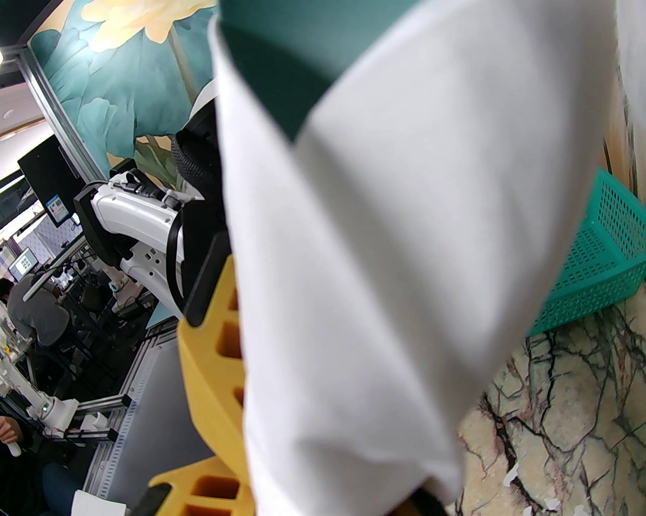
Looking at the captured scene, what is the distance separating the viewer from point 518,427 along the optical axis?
28.7cm

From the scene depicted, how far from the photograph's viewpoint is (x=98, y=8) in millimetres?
459

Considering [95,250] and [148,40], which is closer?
[95,250]

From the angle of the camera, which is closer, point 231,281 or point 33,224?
point 231,281

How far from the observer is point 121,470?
543 millimetres

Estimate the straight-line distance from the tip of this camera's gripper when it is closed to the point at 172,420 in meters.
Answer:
0.65

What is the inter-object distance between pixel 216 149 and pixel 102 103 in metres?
0.61

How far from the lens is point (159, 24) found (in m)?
0.50

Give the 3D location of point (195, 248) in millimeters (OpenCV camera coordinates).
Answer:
(-36, -5, 123)

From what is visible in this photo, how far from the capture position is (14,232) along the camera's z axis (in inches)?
105.02

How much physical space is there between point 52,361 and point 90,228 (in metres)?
2.93

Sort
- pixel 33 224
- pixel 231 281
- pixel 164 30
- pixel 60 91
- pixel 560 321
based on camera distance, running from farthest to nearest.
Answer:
pixel 33 224
pixel 60 91
pixel 164 30
pixel 560 321
pixel 231 281

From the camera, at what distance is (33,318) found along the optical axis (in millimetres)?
2035

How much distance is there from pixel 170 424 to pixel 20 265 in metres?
3.08

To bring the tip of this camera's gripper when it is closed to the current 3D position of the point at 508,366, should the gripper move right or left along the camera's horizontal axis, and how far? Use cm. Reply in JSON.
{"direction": "right", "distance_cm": 28.4}

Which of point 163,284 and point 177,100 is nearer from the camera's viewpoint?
point 163,284

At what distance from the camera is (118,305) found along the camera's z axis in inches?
50.13

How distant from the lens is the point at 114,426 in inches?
26.95

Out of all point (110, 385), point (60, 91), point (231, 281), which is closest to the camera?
point (231, 281)

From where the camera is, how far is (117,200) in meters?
0.30

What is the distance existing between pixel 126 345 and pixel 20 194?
219.7 cm

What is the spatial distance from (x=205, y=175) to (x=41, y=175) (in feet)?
2.62

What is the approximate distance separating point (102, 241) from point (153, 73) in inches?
15.82

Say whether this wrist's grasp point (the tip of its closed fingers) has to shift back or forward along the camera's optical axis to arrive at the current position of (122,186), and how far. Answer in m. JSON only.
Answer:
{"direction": "forward", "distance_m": 0.223}

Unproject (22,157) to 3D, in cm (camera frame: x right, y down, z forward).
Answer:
(-69.7, -26.7, 62.0)

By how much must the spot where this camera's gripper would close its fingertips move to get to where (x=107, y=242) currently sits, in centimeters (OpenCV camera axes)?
(-22.9, -7.1, 28.1)

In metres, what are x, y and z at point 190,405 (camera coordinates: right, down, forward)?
(-0.026, 0.037, 0.077)
